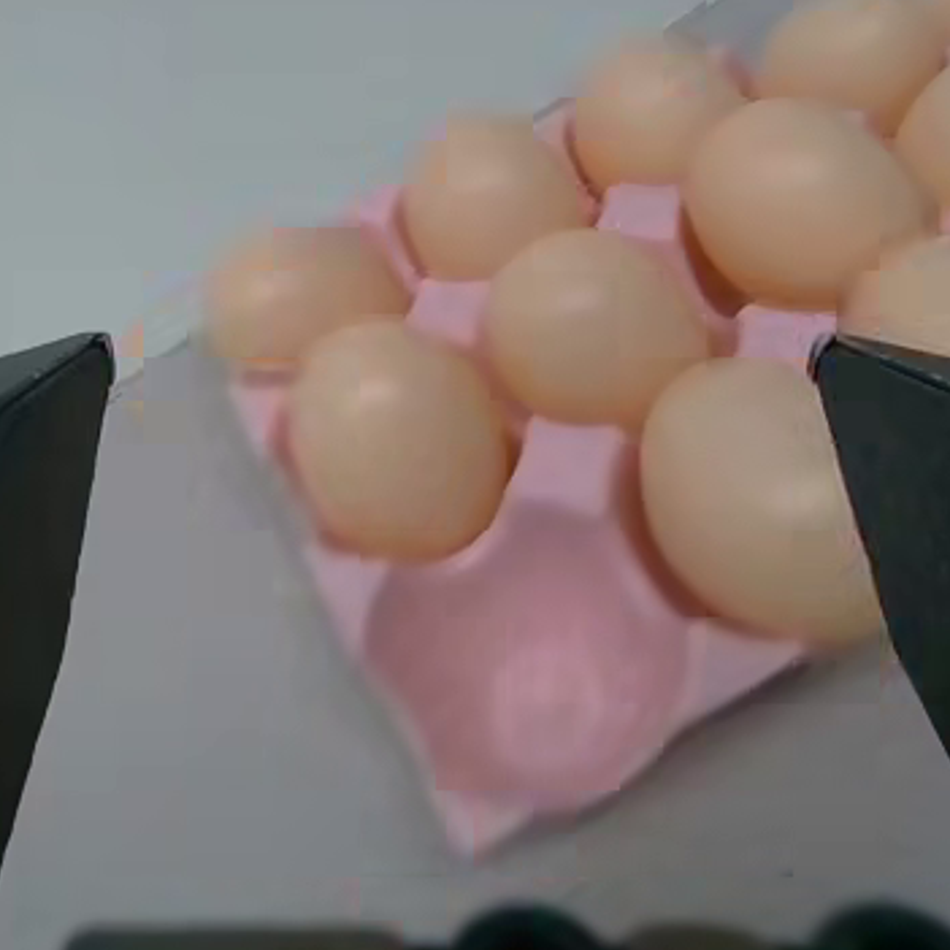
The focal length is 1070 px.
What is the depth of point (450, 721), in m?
0.172
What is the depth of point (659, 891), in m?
0.163
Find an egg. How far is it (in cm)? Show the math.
Location: (399, 447)
Edge pixels: (399, 323), (399, 558)
Span in the image = 558 − 323 = 235 px
Real span ≈ 4.3 cm
Depth = focal length × real span ÷ span in the image = 1070 × 4.3 ÷ 235 = 19.6 cm
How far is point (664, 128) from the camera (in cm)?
23.2
